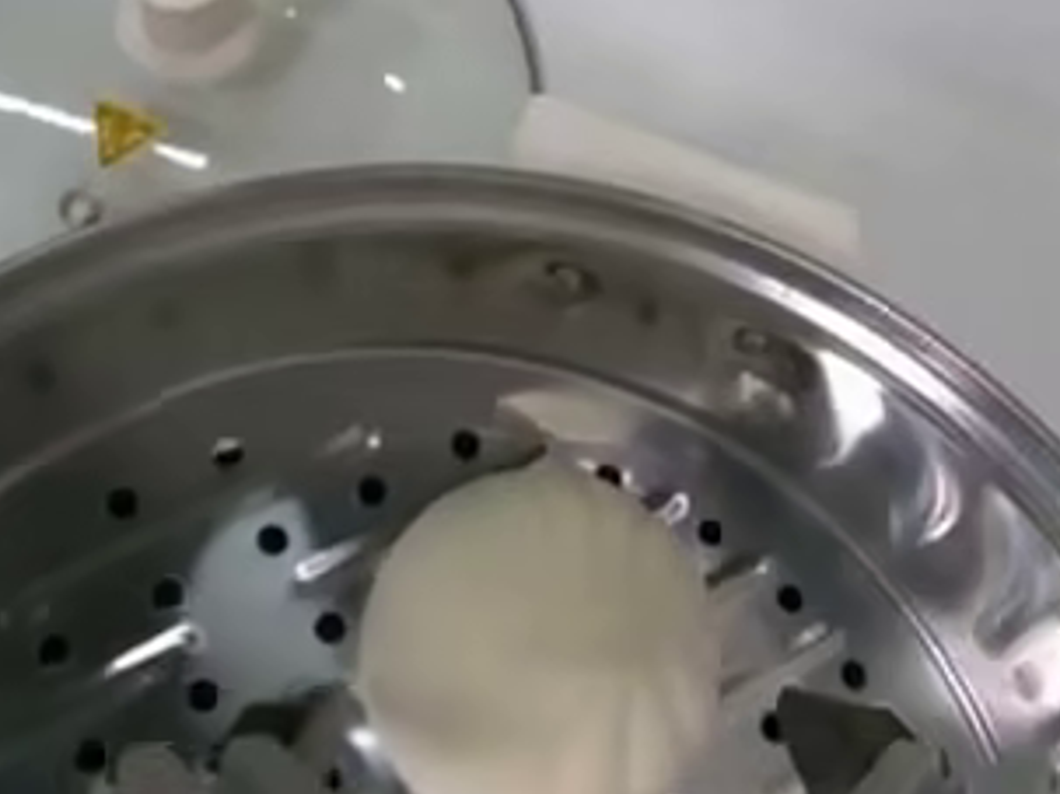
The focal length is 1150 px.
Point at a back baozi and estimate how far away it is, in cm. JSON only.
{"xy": [533, 641], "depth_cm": 22.1}
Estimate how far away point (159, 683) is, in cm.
23.8
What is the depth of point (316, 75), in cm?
46.6
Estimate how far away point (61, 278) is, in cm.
18.2
